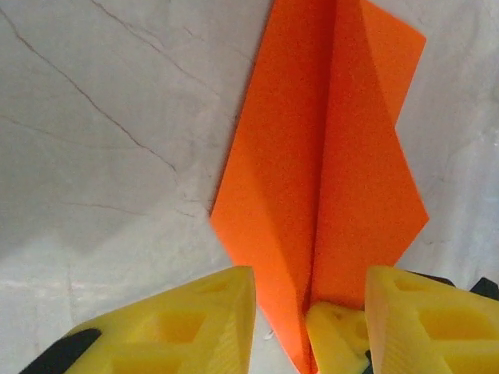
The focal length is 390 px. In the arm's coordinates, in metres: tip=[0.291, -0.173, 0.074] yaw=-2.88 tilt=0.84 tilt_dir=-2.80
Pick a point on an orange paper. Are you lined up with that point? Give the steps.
Orange paper: at (319, 204)
Going straight down, the gripper lands at: (181, 203)
Gap right in the image ≈ 0.058 m
Gap up in the image ≈ -0.024 m
Image right, in the arm's axes = (cos(yaw), sin(yaw)) = (cos(-2.88), sin(-2.88)) = (-0.966, -0.259)
Image up, in the arm's axes = (-sin(yaw), cos(yaw)) = (0.259, -0.966)
Move = gap right × image right + gap up × image up = 0.058 × (-0.966, -0.259) + (-0.024) × (0.259, -0.966) = (-0.062, 0.008) m
Target = tip + move = (0.291, -0.173) + (-0.062, 0.008) = (0.229, -0.165) m
Length of the move = √((-0.062)² + 0.008²) = 0.063 m
Lined up (within 0.02 m)? 0.063 ≥ 0.02, so no
